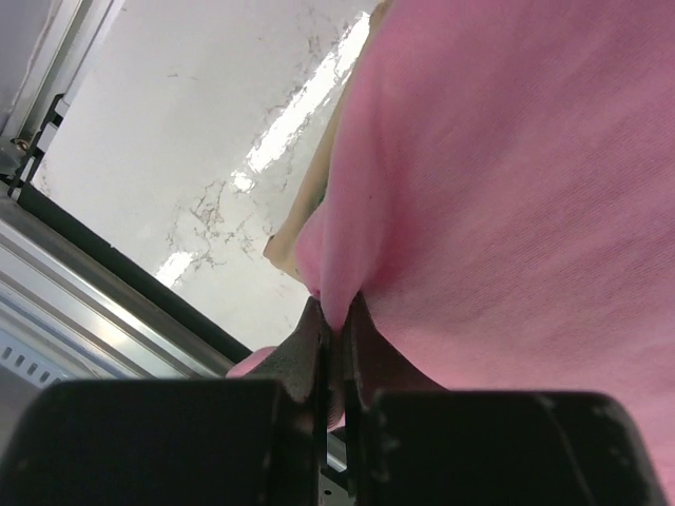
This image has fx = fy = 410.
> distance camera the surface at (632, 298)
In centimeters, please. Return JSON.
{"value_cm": 16.4}
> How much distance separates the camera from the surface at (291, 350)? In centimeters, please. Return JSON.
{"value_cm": 9.3}
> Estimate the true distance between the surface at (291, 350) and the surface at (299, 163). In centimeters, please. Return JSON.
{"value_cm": 15.3}
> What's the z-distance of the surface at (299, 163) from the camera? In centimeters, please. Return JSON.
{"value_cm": 22.8}
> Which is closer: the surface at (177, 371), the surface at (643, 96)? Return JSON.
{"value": "surface at (643, 96)"}
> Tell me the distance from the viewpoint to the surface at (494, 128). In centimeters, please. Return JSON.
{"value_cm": 14.3}
